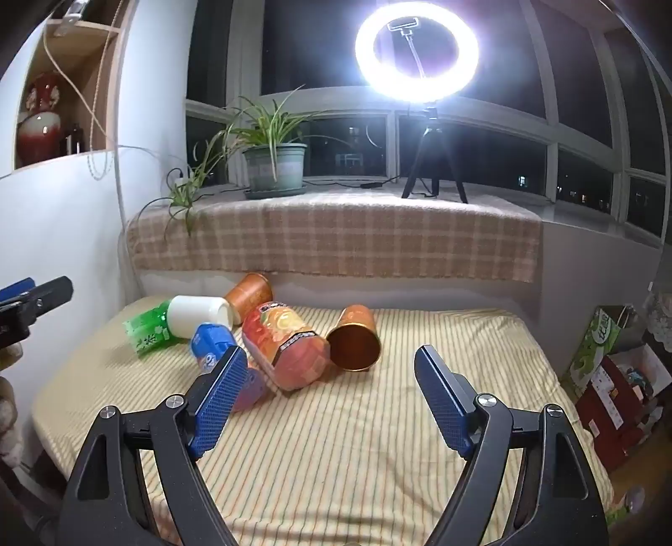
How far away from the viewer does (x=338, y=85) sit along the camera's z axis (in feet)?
3.038

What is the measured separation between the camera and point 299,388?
297mm

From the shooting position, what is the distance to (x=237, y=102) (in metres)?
0.955

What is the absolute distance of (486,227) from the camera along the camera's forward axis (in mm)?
385

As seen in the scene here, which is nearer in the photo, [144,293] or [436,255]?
[436,255]

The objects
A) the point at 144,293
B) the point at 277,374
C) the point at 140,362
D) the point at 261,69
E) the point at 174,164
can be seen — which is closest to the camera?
the point at 277,374

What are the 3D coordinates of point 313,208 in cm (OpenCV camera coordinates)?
(-3.0, -11.7, 42.4)

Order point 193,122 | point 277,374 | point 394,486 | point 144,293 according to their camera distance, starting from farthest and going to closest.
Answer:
point 193,122 > point 144,293 > point 277,374 > point 394,486

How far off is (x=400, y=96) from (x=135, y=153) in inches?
26.34

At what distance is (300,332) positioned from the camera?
11.06 inches

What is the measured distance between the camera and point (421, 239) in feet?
1.361

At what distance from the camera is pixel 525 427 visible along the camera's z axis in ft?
0.176

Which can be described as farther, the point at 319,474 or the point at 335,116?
the point at 335,116

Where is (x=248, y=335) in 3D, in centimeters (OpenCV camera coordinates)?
(-10.3, 7.1, 30.3)

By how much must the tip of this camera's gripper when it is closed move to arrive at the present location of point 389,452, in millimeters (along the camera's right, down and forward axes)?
(57, 136, 80)

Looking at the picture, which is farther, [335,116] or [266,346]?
[335,116]

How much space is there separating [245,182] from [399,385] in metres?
1.113

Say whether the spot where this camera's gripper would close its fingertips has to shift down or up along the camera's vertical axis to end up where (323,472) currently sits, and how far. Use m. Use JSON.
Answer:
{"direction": "down", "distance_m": 0.146}

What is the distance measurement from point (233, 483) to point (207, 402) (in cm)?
18.9

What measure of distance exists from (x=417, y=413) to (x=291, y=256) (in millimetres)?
333

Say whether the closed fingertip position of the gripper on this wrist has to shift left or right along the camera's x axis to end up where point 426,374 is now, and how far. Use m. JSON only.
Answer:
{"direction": "right", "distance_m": 0.038}

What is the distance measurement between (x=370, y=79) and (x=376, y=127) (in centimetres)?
64.3

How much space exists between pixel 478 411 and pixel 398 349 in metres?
0.305

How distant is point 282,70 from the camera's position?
0.919m

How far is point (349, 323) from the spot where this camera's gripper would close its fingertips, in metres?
0.183

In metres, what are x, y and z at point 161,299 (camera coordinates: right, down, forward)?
(-0.409, 0.050, 0.522)

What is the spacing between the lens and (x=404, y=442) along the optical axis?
21.7 centimetres
